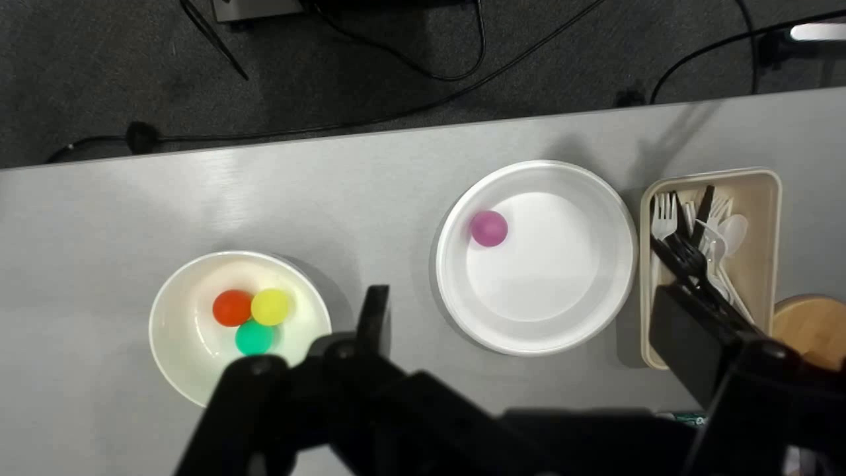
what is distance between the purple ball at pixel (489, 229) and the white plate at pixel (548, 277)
Around 0.108 meters
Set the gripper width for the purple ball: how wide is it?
Around 0.042 meters
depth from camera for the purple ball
Around 0.514 meters
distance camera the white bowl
Around 0.501 meters
